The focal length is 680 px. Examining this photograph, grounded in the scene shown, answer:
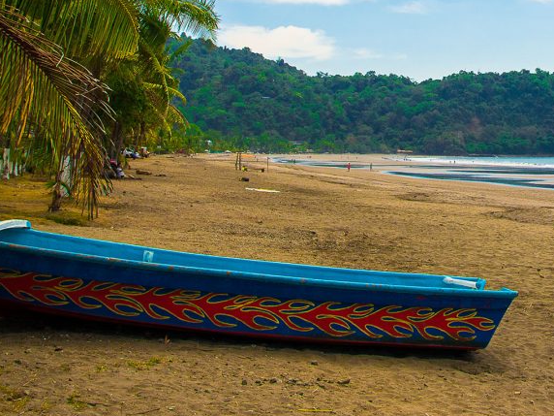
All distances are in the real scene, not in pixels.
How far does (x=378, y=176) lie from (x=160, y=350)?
41823mm

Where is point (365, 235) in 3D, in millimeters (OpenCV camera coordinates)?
(1792, 542, 13681)

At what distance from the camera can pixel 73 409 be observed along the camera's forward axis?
4.58m

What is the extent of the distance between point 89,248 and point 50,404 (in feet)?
7.51

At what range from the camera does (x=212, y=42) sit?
15.4m

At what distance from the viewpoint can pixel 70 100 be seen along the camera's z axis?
18.2ft

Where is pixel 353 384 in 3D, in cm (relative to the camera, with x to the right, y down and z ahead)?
(60, 135, 537)

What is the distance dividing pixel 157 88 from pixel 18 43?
1727 centimetres

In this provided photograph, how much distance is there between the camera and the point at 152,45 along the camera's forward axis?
16.3 metres

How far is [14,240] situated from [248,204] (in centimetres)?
1318

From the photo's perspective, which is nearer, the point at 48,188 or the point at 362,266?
the point at 362,266

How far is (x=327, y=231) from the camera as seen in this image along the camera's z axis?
14215mm

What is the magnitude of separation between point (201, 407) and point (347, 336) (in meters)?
1.70

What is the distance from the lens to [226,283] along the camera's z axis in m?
5.81

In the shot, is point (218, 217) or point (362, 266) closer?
point (362, 266)

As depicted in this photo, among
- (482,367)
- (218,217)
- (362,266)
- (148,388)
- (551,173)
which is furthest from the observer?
(551,173)

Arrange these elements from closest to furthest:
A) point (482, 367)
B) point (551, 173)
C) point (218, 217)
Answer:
point (482, 367) < point (218, 217) < point (551, 173)

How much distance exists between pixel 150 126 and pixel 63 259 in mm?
25163

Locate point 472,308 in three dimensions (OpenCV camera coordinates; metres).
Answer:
(1.70, 0.88, 5.85)

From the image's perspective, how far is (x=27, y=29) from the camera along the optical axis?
208 inches

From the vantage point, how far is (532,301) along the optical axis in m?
8.33

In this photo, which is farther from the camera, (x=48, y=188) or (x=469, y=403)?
(x=48, y=188)

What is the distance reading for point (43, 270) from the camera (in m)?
5.75
